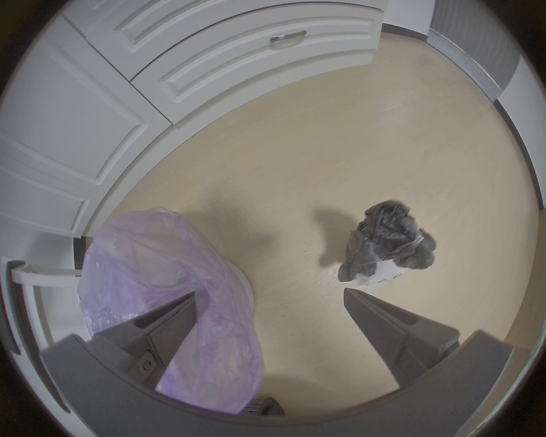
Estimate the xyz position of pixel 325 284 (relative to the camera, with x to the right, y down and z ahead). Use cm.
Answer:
(10.4, 13.0, 26.8)

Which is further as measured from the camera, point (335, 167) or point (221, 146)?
point (221, 146)

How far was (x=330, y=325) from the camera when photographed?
0.25 metres

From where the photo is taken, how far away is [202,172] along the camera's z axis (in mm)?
378

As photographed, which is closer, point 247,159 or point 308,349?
point 308,349

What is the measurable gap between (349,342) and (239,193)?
41.6 cm

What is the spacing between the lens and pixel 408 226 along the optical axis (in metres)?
0.13

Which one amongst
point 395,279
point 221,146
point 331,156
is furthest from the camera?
point 221,146

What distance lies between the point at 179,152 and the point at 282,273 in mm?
490

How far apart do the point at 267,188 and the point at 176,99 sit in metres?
0.35

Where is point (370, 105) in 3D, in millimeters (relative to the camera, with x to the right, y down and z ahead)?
(292, -340, 324)

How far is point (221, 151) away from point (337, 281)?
0.43 meters

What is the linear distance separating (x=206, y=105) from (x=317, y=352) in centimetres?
69.4

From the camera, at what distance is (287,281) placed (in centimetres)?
28.4

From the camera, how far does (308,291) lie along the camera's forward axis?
27.2 centimetres

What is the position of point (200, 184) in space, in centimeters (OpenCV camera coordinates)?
(-19.8, -9.3, 37.1)

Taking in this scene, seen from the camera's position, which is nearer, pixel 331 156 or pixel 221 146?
pixel 331 156

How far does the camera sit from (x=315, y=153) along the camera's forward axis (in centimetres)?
32.4

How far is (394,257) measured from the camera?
0.15 metres

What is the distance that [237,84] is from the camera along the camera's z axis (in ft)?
1.08

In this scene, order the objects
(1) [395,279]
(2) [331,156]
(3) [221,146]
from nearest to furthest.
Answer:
(1) [395,279] < (2) [331,156] < (3) [221,146]

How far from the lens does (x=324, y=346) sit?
0.24 m

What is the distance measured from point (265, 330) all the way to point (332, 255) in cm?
21.4
